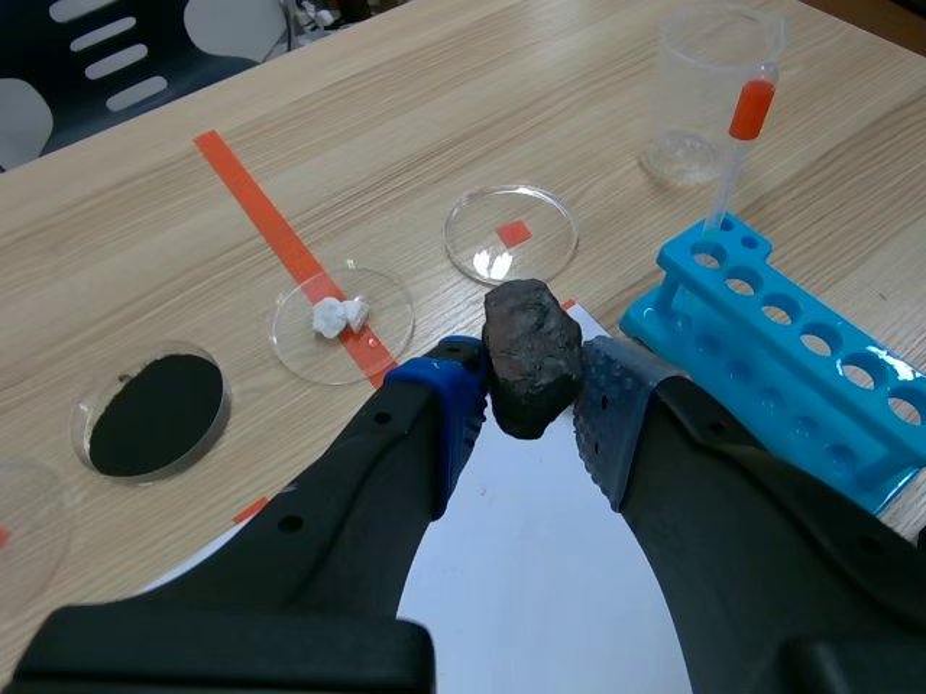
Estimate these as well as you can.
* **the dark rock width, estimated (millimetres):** 24
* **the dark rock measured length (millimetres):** 40
